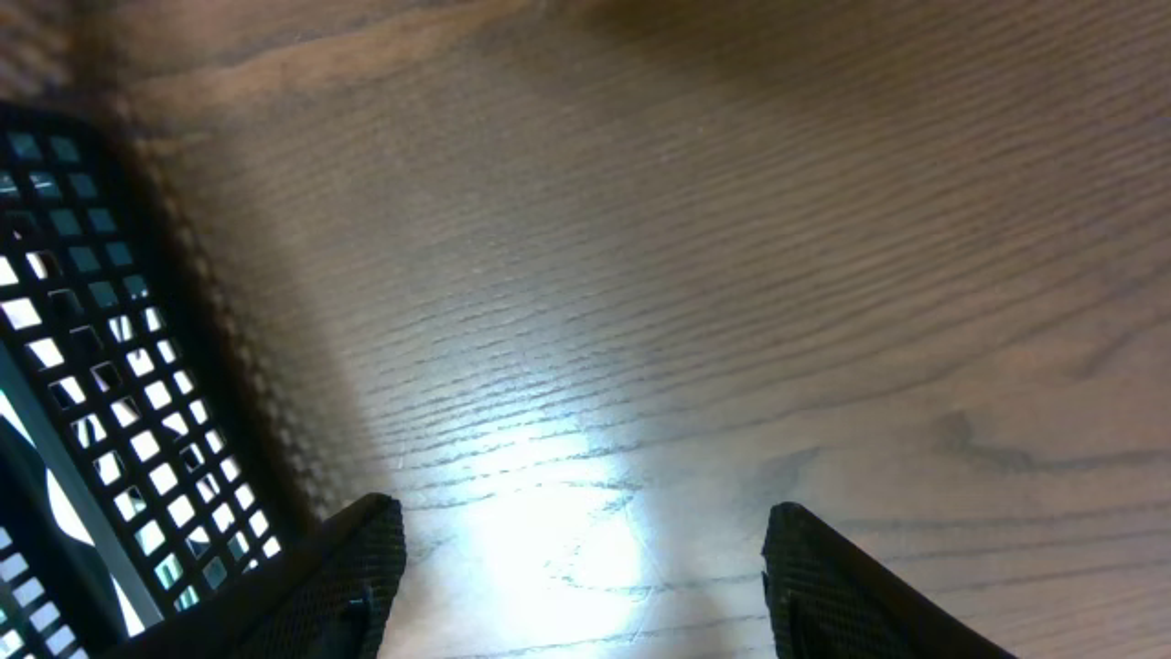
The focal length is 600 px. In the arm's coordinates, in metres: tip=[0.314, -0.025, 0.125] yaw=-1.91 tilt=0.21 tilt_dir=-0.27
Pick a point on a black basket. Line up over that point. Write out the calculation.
Black basket: at (119, 387)
Going straight down, the gripper lands at: (587, 341)
Offset right in the image ≈ -0.146 m
Offset up in the image ≈ -0.003 m
Image right, in the arm's axes = (cos(yaw), sin(yaw)) = (cos(-1.91), sin(-1.91)) = (-0.333, -0.943)
Image up, in the arm's axes = (-sin(yaw), cos(yaw)) = (0.943, -0.333)
Move = offset right × image right + offset up × image up = -0.146 × (-0.333, -0.943) + (-0.003) × (0.943, -0.333) = (0.046, 0.139) m
Goal = tip + move = (0.314, -0.025) + (0.046, 0.139) = (0.360, 0.114) m
Distance to move = √(0.046² + 0.139²) = 0.146 m
Lined up before moving (within 0.02 m)? 0.146 ≥ 0.02, so no
